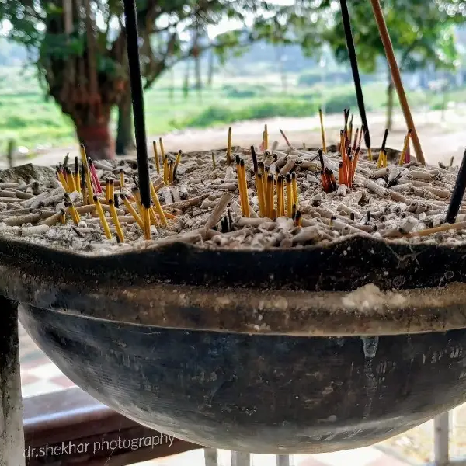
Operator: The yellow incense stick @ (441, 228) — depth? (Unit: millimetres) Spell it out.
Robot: six hundred forty-one millimetres
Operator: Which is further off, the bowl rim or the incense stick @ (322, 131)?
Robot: the incense stick
